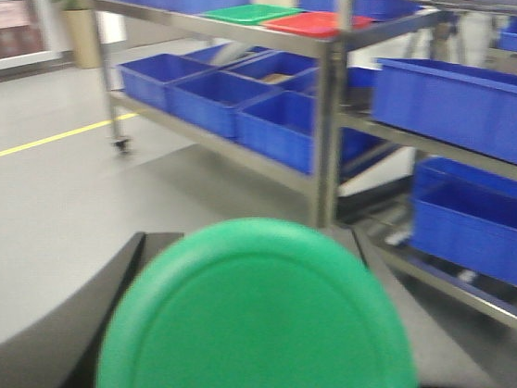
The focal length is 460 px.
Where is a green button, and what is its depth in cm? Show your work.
Location: (255, 315)
Edges: (119, 302), (391, 302)
Span in pixels = 391 - 119 = 272 px
Physical span ≈ 4.2 cm
Depth = focal length · physical span / span in pixels = 460 · 4.2 / 272 = 7.1 cm
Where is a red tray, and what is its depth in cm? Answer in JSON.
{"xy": [317, 24], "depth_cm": 144.3}
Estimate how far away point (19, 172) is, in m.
2.491
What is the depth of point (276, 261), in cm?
7.2
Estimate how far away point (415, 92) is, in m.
1.165
